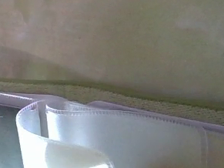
Prompt: Does the card holder located at [195, 109] fall at a range of less than 6 centimeters from the camera? True or false?
Response: false

Prompt: Say the depth of pixel [109, 119]. Answer in centimetres. Roughly is fine.
Response: 10

Prompt: Find the distance between pixel [208, 54] and the camera. Answer in centimetres. Roughly is fine.
Response: 9

Prompt: camera to pixel [83, 98] distance pls
Answer in centimetres. Roughly is fine.
Response: 11

Prompt: I want to know how far pixel [198, 128] is from the camera. Answer in centimetres. Roughly is fine.
Response: 9

Prompt: Determine whether pixel [58, 94] is positioned farther from the camera than pixel [209, 65]. True or false?
Response: true

Prompt: Report the depth value at pixel [76, 78]. Answer in centimetres. Roughly is fine.
Response: 12

